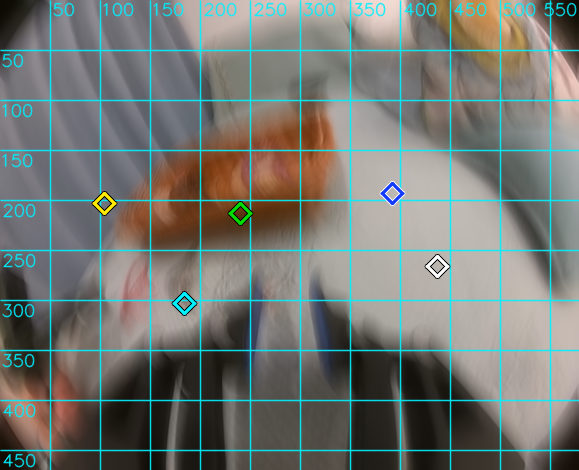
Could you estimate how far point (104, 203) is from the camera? 48.8 centimetres
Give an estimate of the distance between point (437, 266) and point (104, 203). 75.2 centimetres
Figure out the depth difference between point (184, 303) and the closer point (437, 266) 4.7 centimetres
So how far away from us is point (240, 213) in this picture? 19.3 centimetres
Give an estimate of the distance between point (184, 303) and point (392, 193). 22.9 centimetres
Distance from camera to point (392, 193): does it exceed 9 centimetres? yes
